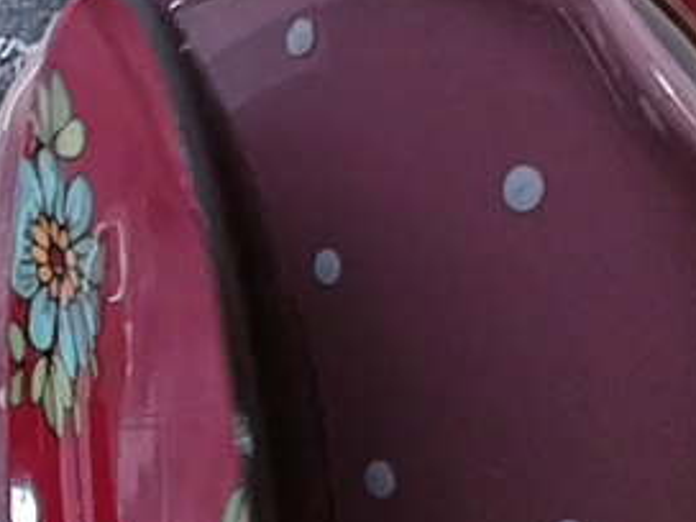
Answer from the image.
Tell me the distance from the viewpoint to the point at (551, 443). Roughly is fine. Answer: 114 millimetres
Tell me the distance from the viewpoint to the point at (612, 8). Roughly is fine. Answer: 95 millimetres
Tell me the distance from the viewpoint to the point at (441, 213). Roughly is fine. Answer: 128 millimetres
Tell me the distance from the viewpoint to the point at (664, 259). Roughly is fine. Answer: 100 millimetres
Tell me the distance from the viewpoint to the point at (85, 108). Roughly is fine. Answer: 158 millimetres
